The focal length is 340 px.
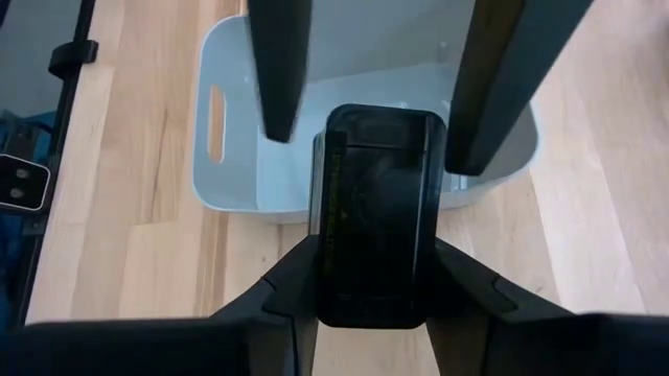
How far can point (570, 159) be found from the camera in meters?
0.24

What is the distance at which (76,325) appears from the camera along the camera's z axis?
3.6cm

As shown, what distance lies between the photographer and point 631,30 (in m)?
0.26

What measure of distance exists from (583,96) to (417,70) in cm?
12.5

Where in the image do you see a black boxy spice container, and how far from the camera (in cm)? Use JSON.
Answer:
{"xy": [377, 198], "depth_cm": 8.3}

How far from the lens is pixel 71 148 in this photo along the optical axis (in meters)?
0.33

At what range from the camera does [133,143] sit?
319 millimetres

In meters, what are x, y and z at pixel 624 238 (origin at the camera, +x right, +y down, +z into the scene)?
(0.188, 0.032, 0.218)

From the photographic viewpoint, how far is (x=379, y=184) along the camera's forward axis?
8.3 cm

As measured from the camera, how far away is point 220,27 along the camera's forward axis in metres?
0.23

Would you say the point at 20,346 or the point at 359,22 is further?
the point at 359,22

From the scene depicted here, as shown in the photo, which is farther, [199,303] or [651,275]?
[199,303]

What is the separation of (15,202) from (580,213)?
1.461ft

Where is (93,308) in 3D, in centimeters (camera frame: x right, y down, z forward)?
(-20.2, 9.9, 27.7)

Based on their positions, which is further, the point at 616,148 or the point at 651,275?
the point at 616,148

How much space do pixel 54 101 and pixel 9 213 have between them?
0.15 m

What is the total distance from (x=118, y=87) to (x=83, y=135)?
5.9 centimetres

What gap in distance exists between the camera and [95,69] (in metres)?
0.36

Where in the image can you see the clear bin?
(235,157)
